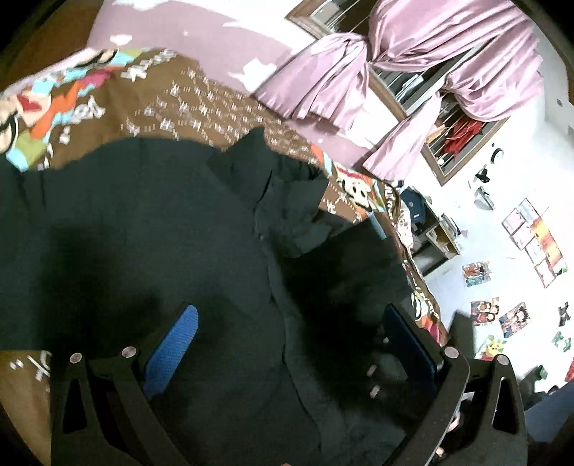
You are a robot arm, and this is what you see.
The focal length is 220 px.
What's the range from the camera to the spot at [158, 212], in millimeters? 190
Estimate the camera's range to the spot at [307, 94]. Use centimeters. 79.8
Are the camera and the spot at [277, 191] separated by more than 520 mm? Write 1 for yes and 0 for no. 0
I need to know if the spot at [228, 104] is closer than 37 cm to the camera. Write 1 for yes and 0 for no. 0
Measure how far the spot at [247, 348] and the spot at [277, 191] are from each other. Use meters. 0.257
